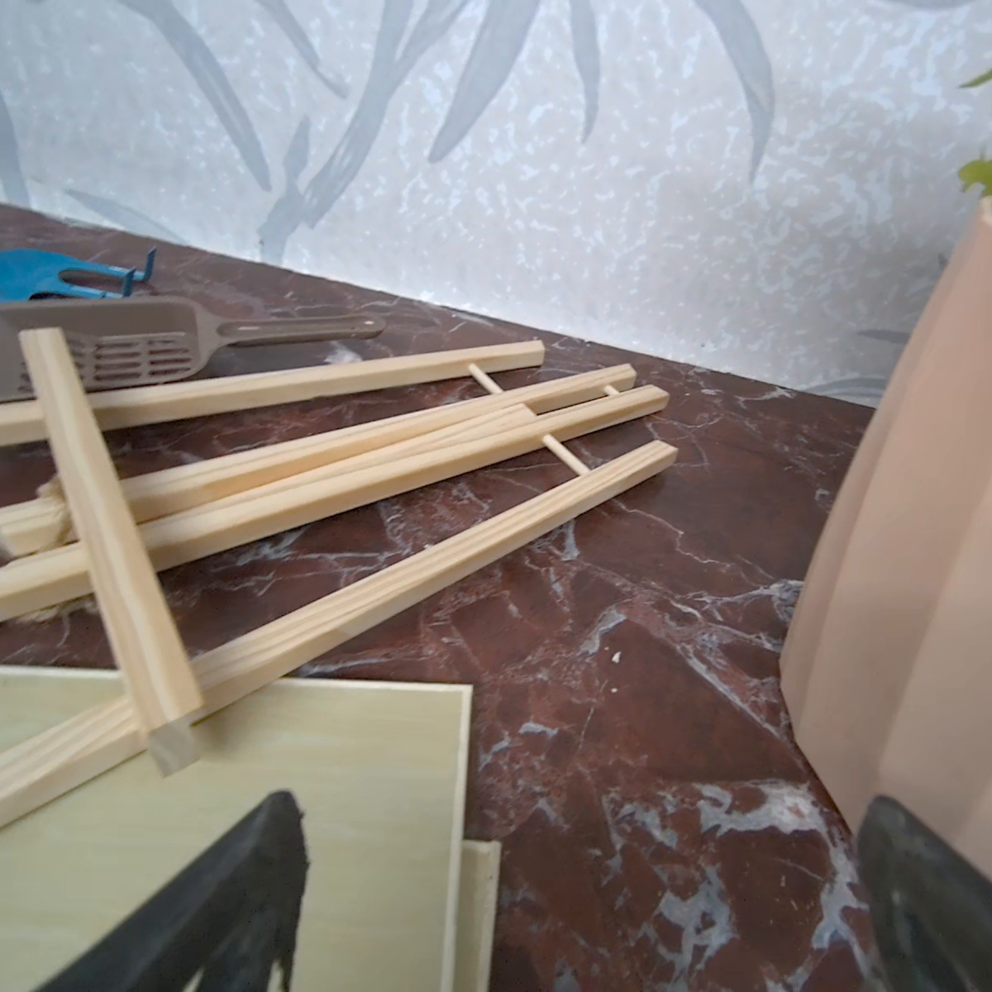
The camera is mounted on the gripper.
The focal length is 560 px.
| gripper-frame in-plane end effector move to the brown slotted scoop | Left 26.2 cm, up 2.0 cm |
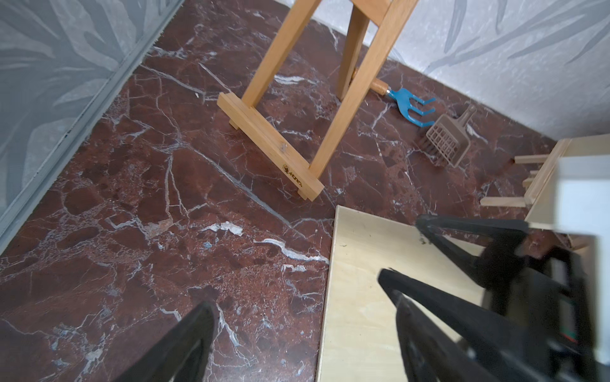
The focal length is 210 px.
| gripper-frame in-plane end effector move to the small wooden easel seen at (386, 13) | Right 7.9 cm, up 13.6 cm |
